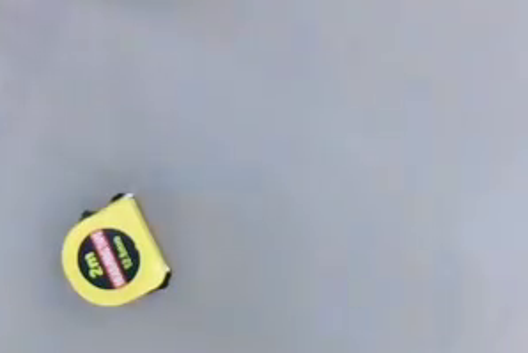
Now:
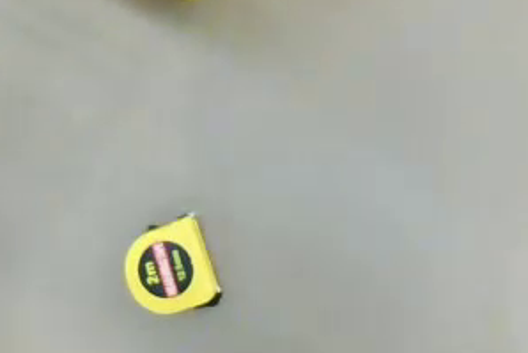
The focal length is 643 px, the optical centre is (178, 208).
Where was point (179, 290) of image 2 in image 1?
[127, 278]
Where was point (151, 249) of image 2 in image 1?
[90, 238]
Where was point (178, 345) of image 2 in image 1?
[129, 333]
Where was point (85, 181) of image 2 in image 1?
[2, 172]
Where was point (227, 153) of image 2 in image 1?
[156, 121]
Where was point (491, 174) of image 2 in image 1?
[436, 114]
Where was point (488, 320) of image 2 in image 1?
[445, 262]
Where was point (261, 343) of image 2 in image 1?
[217, 318]
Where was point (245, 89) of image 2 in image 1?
[168, 49]
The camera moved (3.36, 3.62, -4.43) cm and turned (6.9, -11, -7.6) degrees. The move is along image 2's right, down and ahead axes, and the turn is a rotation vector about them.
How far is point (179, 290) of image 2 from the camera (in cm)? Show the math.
In image 1: (127, 278)
Lens distortion: small
Without the rotation = (127, 278) rotated by (-6.9, 11, 7.6) degrees = (237, 359)
Parallax in y = 359 - 290 = 69 px
Pixels from centre = 359 - 208 = 151 px
Depth = (focal length · move down - pixels from centre · move ahead) / parallax = (643 · 3.62 - 151 · (-4.43)) / 69 = (2327.66 - (-668.93)) / 69 = 2996.59 / 69 = 43.4 cm
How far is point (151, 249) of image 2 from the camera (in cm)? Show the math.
In image 1: (90, 238)
Lens distortion: small
Without the rotation = (90, 238) rotated by (-6.9, 11, 7.6) degrees = (205, 312)
Parallax in y = 312 - 249 = 63 px
Pixels from centre = 312 - 208 = 104 px
Depth = (focal length · move down - pixels from centre · move ahead) / parallax = (643 · 3.62 - 104 · (-4.43)) / 63 = (2327.66 - (-460.72)) / 63 = 2788.38 / 63 = 44.3 cm
